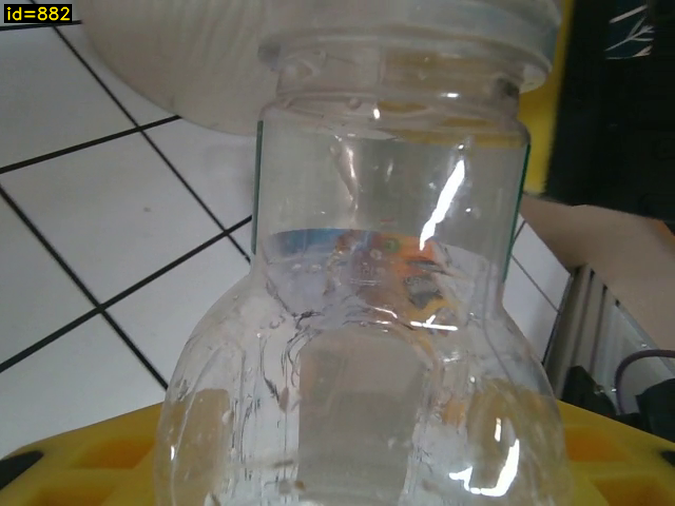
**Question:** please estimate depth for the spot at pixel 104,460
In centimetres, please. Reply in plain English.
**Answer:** Maybe 6.2 cm.

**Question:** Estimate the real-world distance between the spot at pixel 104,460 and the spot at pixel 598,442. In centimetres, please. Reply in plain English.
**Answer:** approx 7.7 cm

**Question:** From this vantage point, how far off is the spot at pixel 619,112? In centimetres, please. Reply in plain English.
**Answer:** 12.2 cm.

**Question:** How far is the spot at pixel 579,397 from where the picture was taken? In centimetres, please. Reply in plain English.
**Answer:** Close to 44.0 cm.

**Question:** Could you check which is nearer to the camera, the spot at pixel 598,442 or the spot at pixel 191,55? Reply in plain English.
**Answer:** Closer: the spot at pixel 598,442

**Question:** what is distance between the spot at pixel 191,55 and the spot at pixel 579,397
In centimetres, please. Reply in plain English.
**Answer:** That's roughly 48.6 cm.

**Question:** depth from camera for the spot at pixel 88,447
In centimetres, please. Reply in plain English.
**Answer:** 6.4 cm from the camera.

